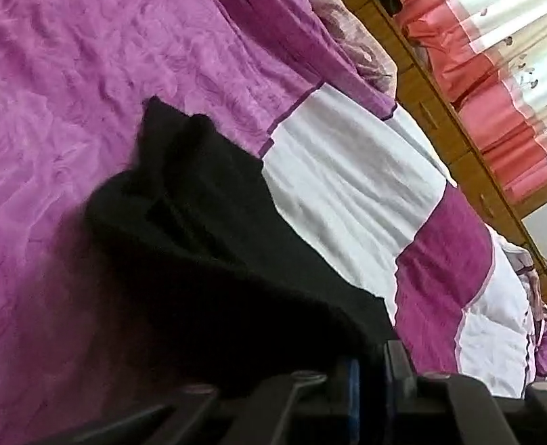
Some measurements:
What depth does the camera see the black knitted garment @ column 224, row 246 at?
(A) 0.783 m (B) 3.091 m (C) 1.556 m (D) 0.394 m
(D) 0.394 m

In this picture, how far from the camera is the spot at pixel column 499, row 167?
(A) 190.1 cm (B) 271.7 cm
(B) 271.7 cm

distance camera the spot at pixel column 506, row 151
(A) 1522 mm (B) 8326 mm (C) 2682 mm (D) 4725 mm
(C) 2682 mm

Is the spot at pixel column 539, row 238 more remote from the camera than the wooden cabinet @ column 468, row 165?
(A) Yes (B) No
(A) Yes

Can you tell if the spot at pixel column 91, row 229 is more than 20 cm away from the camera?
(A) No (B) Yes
(B) Yes

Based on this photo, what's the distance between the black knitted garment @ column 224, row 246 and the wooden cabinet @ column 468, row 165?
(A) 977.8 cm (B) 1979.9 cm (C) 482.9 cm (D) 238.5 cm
(D) 238.5 cm

